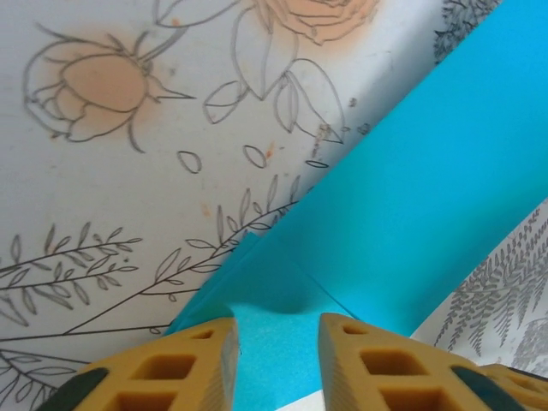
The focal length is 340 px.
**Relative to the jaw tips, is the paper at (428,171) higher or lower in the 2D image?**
The paper at (428,171) is higher in the 2D image.

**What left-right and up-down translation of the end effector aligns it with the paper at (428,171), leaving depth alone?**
Jog 5.0 cm to the right and 3.5 cm up.

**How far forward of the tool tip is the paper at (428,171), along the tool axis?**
I'd say 3.5 cm.

